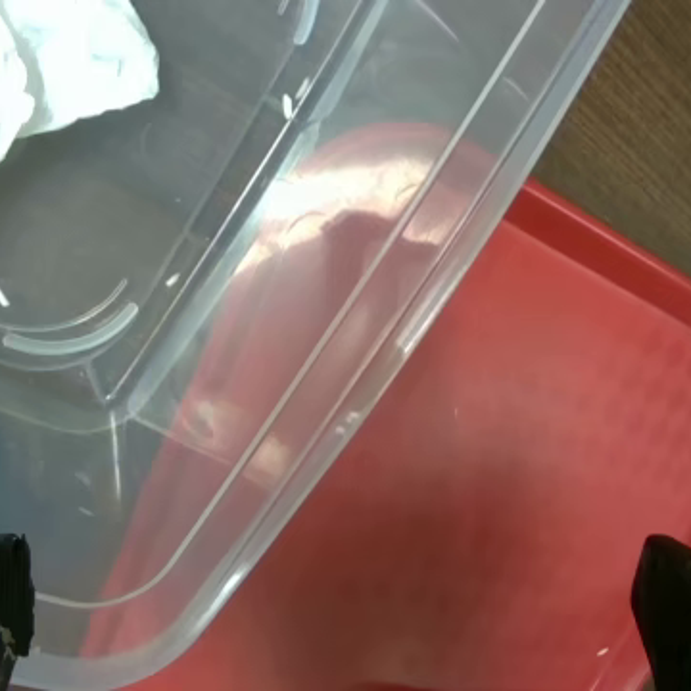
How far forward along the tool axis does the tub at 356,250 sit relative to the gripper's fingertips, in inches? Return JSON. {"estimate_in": 5}
